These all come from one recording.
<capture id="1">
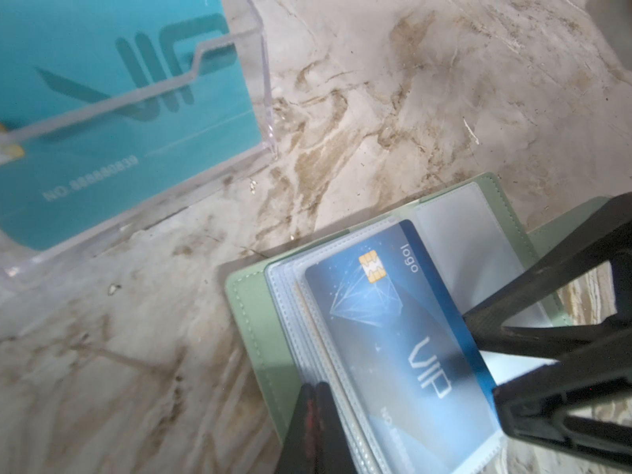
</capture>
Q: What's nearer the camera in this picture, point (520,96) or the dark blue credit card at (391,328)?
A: the dark blue credit card at (391,328)
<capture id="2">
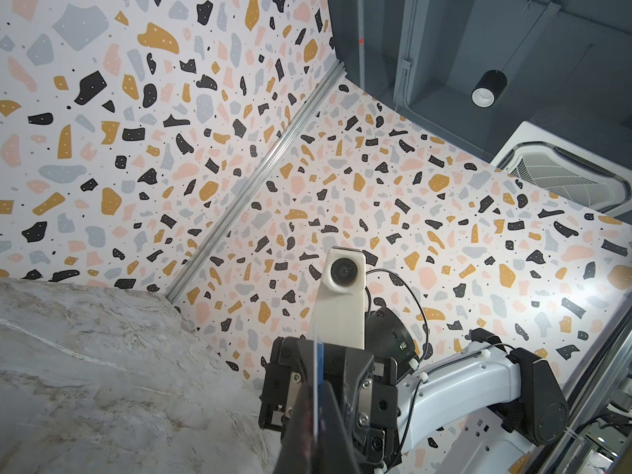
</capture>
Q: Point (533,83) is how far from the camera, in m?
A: 1.752 metres
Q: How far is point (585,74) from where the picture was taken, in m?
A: 1.516 metres
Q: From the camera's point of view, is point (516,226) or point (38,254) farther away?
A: point (516,226)
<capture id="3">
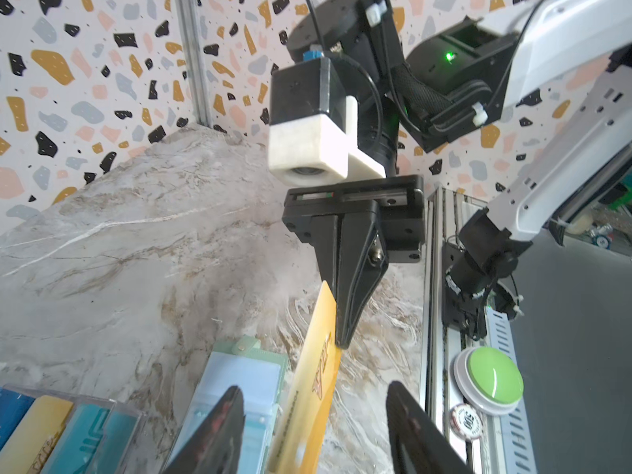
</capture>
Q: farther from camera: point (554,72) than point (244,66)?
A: no
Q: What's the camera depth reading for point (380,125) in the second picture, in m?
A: 0.922 metres
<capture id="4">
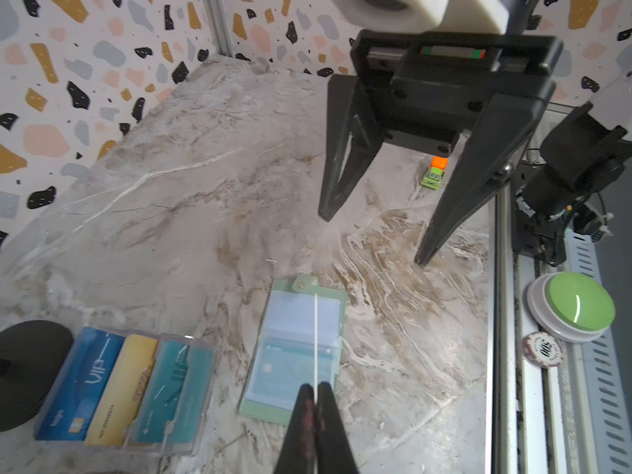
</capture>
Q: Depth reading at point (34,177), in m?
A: 0.441 metres
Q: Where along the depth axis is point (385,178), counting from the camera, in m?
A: 0.489 metres
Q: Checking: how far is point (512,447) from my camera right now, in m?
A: 0.280 metres
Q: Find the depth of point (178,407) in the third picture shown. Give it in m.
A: 0.311 metres
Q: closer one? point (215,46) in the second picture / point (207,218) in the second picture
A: point (215,46) in the second picture
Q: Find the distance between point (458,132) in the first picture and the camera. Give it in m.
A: 0.170 metres
